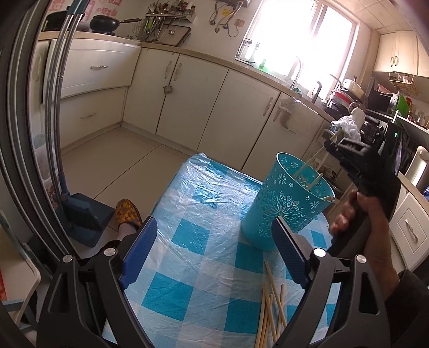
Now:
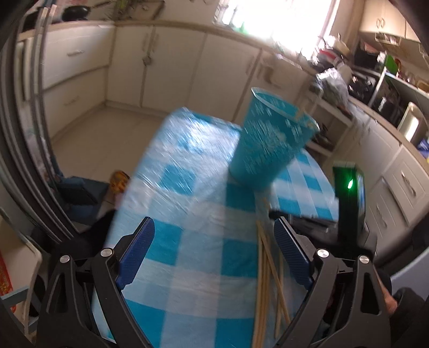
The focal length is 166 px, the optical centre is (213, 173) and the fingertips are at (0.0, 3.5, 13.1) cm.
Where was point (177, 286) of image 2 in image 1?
[183, 339]
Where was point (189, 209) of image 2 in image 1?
[200, 268]
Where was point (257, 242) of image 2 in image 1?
[261, 301]
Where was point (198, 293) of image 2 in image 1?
[202, 345]
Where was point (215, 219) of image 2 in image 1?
[223, 279]
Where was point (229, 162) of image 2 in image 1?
[242, 219]
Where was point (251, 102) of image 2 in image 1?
[273, 167]
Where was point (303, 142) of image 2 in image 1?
[319, 211]
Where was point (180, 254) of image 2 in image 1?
[189, 311]
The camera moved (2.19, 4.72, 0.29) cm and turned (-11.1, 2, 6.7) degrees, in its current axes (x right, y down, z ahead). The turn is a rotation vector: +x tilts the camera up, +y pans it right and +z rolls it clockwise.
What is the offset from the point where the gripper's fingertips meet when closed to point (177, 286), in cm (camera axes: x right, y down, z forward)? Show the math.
Match in image 1: (183, 339)
Lens distortion: too large to triangulate
Depth by eye ~ 15.4 cm
Right of the camera ~ -4.2 cm
Down from the camera ~ 13.0 cm
Offset = (right, down, depth) - fingertips = (-4.2, 13.0, 15.4) - (0.0, 3.5, 13.1) = (-4.2, 9.5, 2.3) cm
Between the fingers? no
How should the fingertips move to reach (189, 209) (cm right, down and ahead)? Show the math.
Match in image 1: (200, 268)
Lens distortion: too large to triangulate
Depth by eye ~ 23.6 cm
Right of the camera = (x - centre x) * depth / focal length = (189 - 213) * 23.6 / 166 = -3.4 cm
Down from the camera = (y - centre y) * depth / focal length = (209 - 173) * 23.6 / 166 = 5.1 cm
Offset = (right, down, depth) - fingertips = (-3.4, 5.1, 23.6) - (0.0, 3.5, 13.1) = (-3.4, 1.6, 10.5) cm
Between the fingers? no
